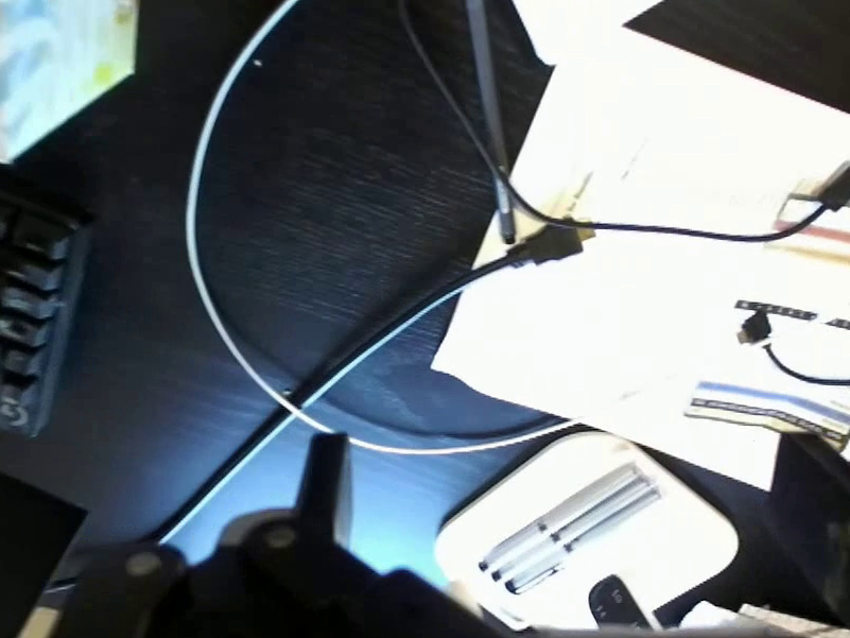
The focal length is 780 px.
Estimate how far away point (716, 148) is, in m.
0.398
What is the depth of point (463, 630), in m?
0.088
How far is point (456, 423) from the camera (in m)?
0.515
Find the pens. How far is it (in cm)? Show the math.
Location: (585, 519)
Edge pixels: (493, 580), (648, 478)
Apparent span = sqrt((648 - 493)^2 + (580 - 478)^2) = 186 px
Real span: about 13.2 cm
Distance from the camera = focal length * real span / apparent span = 780 * 13.2 / 186 = 55.4 cm
